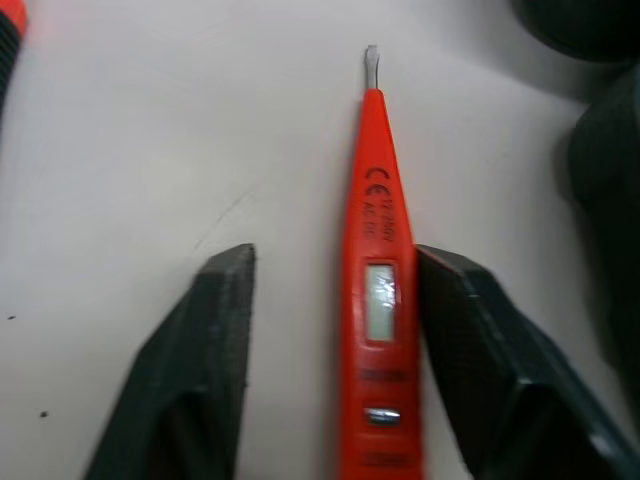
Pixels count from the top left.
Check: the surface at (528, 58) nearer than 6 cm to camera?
no
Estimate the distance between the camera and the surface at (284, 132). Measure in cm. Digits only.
11.4
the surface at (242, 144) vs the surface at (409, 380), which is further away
surface at (242, 144)
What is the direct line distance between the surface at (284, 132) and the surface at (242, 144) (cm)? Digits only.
1.3
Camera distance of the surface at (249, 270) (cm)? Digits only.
9.5
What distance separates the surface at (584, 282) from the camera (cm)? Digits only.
10.2
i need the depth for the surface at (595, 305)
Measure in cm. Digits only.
10.0
